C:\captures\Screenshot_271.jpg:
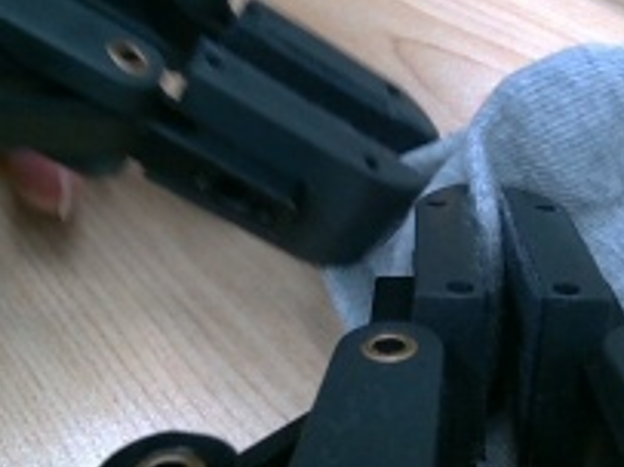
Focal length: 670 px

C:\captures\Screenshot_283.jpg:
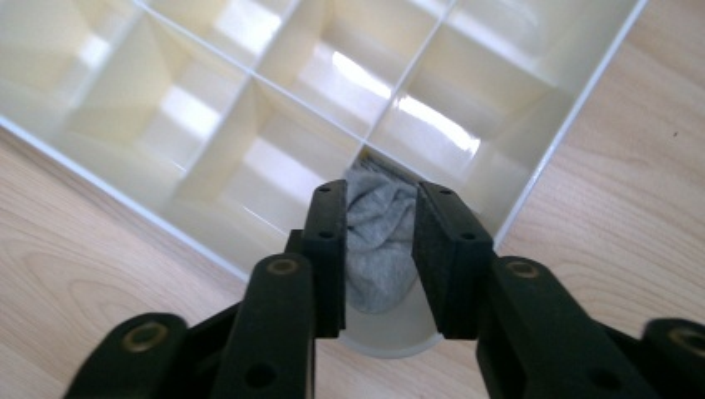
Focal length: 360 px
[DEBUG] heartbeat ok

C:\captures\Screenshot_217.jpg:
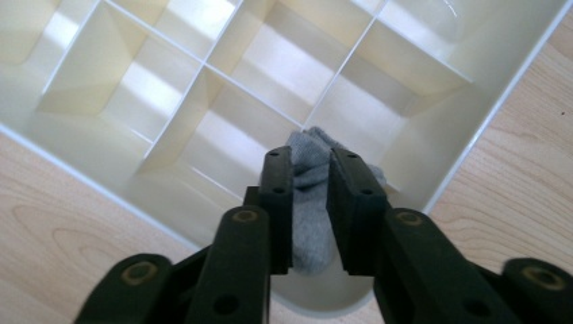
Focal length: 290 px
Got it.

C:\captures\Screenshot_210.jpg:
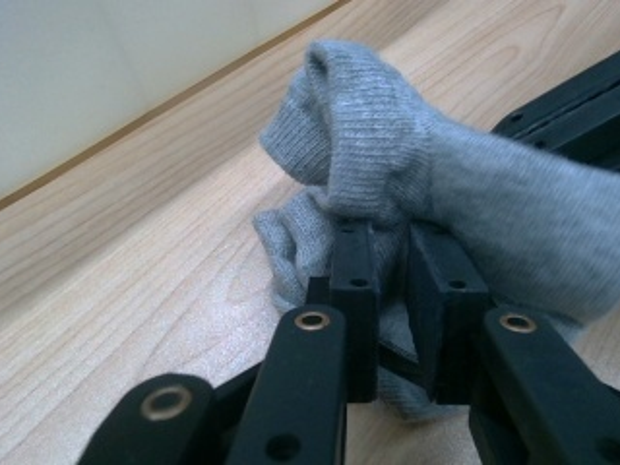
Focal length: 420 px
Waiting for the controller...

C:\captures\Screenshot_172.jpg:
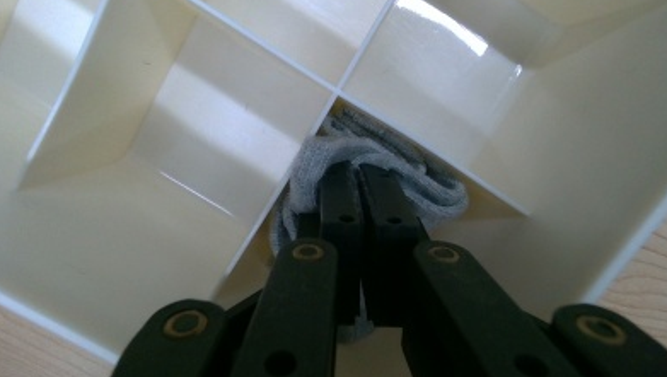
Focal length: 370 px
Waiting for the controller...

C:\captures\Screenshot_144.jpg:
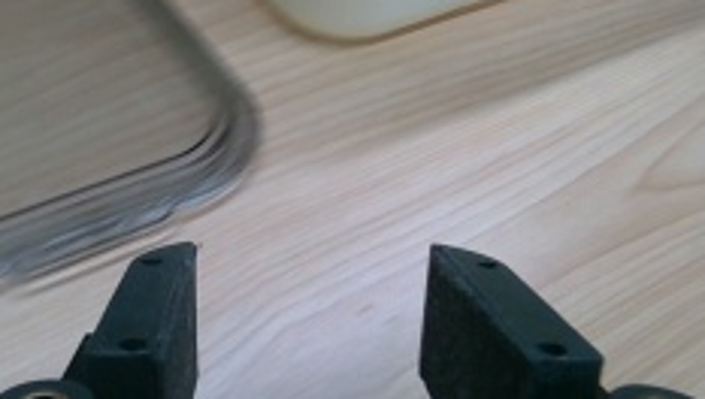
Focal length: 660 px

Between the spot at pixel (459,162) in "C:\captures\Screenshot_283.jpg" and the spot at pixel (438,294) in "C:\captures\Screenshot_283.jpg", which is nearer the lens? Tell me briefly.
The spot at pixel (438,294) in "C:\captures\Screenshot_283.jpg" is nearer the lens.

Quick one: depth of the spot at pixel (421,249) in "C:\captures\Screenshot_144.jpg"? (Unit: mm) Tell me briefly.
Around 164 mm.

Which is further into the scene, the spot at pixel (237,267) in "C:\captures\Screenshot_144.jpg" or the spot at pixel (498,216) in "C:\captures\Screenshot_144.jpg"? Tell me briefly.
The farther one is the spot at pixel (498,216) in "C:\captures\Screenshot_144.jpg".

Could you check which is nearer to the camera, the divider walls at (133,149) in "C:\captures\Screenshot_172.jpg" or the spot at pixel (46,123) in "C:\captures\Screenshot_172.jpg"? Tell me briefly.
the spot at pixel (46,123) in "C:\captures\Screenshot_172.jpg"

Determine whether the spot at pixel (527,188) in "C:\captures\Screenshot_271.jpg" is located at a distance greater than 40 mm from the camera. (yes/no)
Yes.

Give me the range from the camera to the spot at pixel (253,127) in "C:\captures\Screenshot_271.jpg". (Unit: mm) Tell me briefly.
About 100 mm.

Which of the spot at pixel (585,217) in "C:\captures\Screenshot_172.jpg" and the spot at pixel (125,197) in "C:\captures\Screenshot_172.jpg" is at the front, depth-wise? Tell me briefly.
The spot at pixel (585,217) in "C:\captures\Screenshot_172.jpg" is in front.

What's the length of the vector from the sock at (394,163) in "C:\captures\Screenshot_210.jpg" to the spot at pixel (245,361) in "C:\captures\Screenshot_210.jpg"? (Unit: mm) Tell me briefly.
Looks like 65 mm.

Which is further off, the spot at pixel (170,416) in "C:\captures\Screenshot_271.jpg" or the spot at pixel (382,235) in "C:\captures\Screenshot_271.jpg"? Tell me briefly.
The spot at pixel (170,416) in "C:\captures\Screenshot_271.jpg" lies farther out.

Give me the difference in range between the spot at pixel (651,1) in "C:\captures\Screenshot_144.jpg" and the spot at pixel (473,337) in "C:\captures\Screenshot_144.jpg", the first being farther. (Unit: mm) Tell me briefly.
About 170 mm.

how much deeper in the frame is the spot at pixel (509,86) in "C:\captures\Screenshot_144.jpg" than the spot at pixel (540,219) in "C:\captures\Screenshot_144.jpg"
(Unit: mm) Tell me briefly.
Something like 36 mm.

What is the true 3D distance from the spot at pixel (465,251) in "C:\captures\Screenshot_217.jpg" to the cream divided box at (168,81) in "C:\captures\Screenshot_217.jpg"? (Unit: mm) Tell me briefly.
My estimate is 228 mm.

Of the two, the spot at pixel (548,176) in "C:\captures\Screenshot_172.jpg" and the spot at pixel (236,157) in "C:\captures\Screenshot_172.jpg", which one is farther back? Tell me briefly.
The farther one is the spot at pixel (236,157) in "C:\captures\Screenshot_172.jpg".

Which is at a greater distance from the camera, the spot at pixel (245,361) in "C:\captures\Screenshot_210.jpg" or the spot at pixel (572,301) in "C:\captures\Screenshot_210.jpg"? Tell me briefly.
The spot at pixel (245,361) in "C:\captures\Screenshot_210.jpg" lies farther out.

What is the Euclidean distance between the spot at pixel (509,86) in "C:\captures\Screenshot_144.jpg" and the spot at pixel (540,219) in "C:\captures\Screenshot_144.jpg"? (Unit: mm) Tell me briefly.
Around 54 mm.

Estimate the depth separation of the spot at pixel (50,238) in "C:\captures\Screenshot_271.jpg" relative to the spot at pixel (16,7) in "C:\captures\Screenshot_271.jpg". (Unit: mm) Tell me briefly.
The gap is 66 mm.

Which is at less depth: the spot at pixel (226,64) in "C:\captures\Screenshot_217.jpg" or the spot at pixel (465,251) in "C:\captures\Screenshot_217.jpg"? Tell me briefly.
Closer: the spot at pixel (226,64) in "C:\captures\Screenshot_217.jpg"

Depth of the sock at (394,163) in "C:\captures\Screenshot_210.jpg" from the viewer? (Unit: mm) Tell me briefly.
The sock at (394,163) in "C:\captures\Screenshot_210.jpg" sits about 84 mm away.

